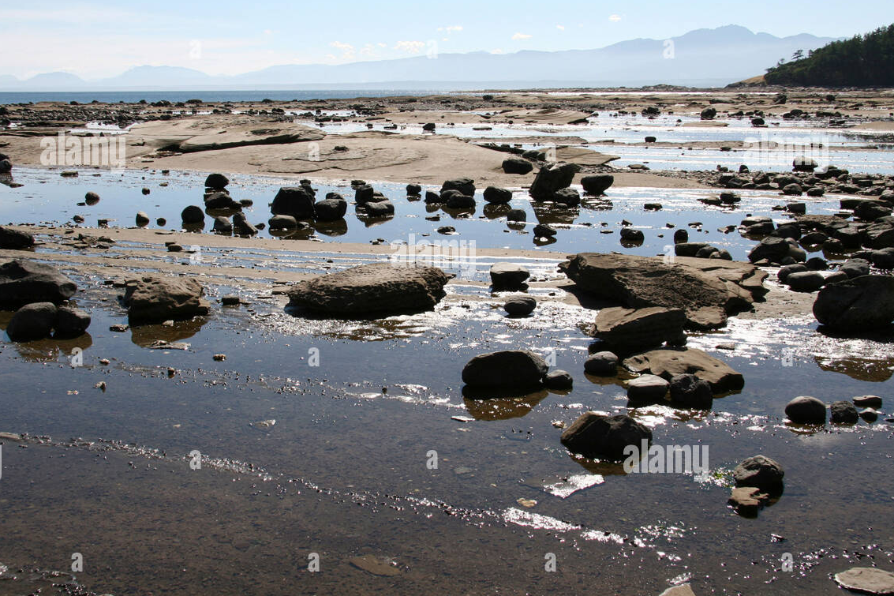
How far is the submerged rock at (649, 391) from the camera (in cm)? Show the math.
Opposite edges: (625, 388), (668, 388)
Real size ≈ 36.5 cm
Size in the image = 668 - 625 = 43 px
Focal length ≈ 740 px
Depth = focal length × real size / size in the image = 740 × 36.5 / 43 = 628.1 cm
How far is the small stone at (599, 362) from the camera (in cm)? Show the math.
Opposite edges: (583, 364), (619, 364)
Real size ≈ 32.7 cm
Size in the image = 619 - 583 = 36 px
Depth = focal length × real size / size in the image = 740 × 32.7 / 36 = 672.2 cm
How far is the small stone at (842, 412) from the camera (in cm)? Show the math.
Opposite edges: (830, 413), (858, 413)
Real size ≈ 22.8 cm
Size in the image = 858 - 830 = 28 px
Depth = focal length × real size / size in the image = 740 × 22.8 / 28 = 602.6 cm
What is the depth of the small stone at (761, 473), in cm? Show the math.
Opposite edges: (733, 475), (784, 475)
Real size ≈ 33.7 cm
Size in the image = 784 - 733 = 51 px
Depth = focal length × real size / size in the image = 740 × 33.7 / 51 = 489.0 cm
